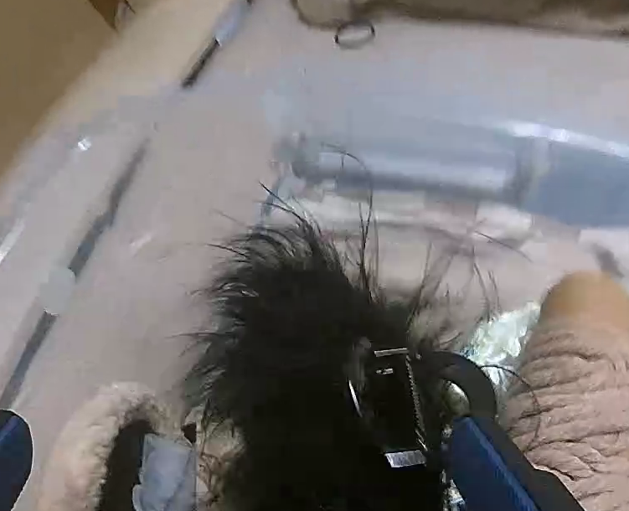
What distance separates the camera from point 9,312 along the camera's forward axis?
1.372 ft

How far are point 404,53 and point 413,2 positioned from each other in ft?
0.266

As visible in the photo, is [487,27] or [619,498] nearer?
[619,498]

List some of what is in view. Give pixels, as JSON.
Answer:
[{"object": "black feathered clip", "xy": [323, 405]}]

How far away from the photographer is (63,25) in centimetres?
68.0

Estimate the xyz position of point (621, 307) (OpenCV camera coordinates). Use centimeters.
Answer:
(9.7, 1.5, 14.1)

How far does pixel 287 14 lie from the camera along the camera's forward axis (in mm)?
640

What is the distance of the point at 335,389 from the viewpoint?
16.8 cm

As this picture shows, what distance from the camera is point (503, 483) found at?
0.085 m

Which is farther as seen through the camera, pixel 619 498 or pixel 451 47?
pixel 451 47

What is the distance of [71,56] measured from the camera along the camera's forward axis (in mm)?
702

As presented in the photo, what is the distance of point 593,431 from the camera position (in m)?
0.110

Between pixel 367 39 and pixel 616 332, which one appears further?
pixel 367 39

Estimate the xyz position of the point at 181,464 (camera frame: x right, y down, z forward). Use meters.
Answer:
(-0.053, 0.086, 0.195)

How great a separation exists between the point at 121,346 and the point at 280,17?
0.478 metres

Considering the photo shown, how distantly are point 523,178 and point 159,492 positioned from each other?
0.186 meters

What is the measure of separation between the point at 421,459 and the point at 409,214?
0.774ft

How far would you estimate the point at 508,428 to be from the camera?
12.4 cm
